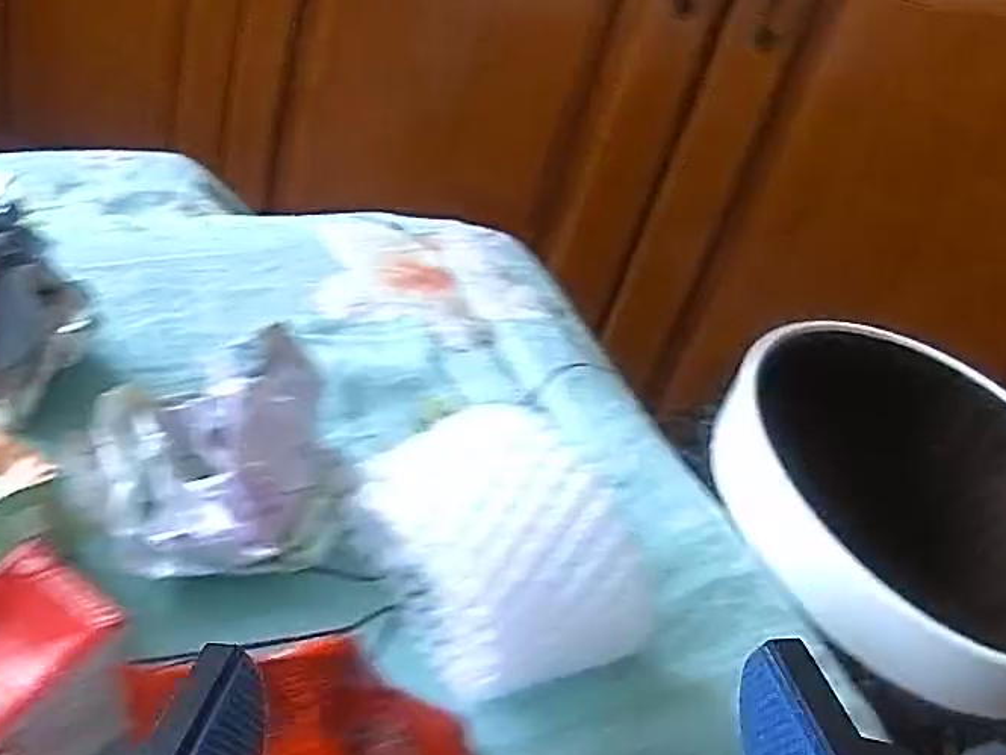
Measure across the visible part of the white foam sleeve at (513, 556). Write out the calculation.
Physical size ≈ 7.9 cm
Edges: (440, 419), (577, 675)
Apparent size = √((577 − 440)² + (675 − 419)²) = 290 px
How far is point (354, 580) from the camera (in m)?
0.259
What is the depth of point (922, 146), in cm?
69.2
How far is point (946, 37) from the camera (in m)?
0.641
